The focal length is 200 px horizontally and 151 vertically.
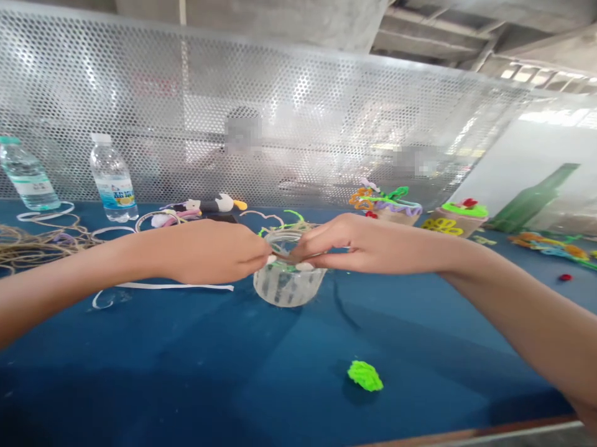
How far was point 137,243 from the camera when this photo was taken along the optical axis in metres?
0.10

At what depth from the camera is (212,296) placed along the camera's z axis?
24.6cm

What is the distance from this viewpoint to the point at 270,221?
1.804 feet

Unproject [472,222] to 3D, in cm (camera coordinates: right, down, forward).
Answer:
(37.4, -0.2, 56.5)

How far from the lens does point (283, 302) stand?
0.24m

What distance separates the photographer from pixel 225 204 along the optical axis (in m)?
0.54

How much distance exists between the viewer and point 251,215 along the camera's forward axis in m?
0.57

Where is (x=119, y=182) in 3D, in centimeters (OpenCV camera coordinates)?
(-36.2, -11.4, 32.6)

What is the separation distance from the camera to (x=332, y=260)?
0.18m

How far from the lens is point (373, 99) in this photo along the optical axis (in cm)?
654.4

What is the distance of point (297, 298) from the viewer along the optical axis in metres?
0.24
